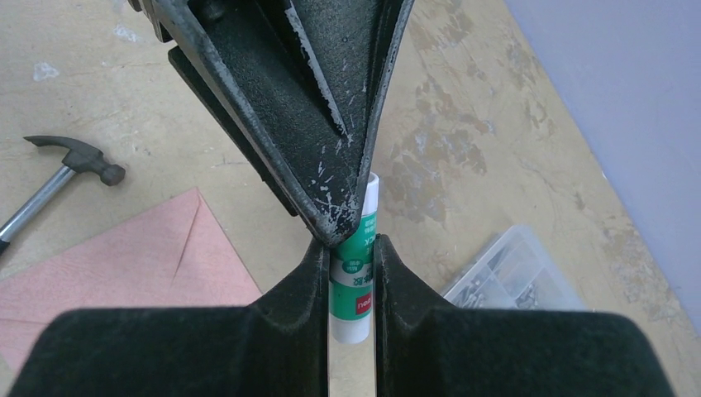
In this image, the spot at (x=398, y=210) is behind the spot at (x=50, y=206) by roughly 10cm.
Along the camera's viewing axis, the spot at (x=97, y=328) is 3cm out.
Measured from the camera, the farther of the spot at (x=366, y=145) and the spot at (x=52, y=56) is the spot at (x=52, y=56).
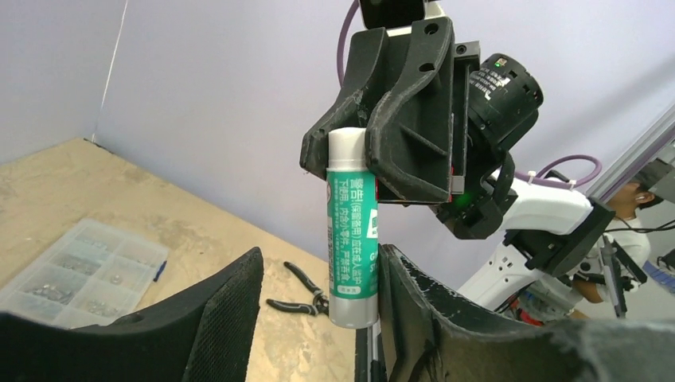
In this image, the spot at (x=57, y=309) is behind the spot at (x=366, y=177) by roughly 29cm.
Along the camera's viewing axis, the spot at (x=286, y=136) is 75cm out.
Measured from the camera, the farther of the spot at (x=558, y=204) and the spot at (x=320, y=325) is the spot at (x=320, y=325).
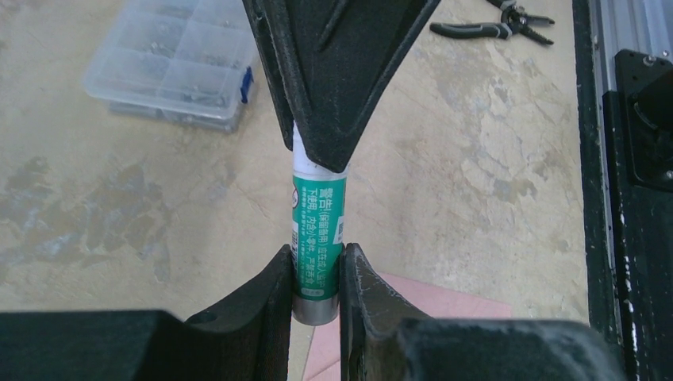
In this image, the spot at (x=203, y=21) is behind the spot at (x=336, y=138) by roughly 23cm.
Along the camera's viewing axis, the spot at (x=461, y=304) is 30cm out.
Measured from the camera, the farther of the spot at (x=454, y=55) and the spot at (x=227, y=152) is the spot at (x=454, y=55).
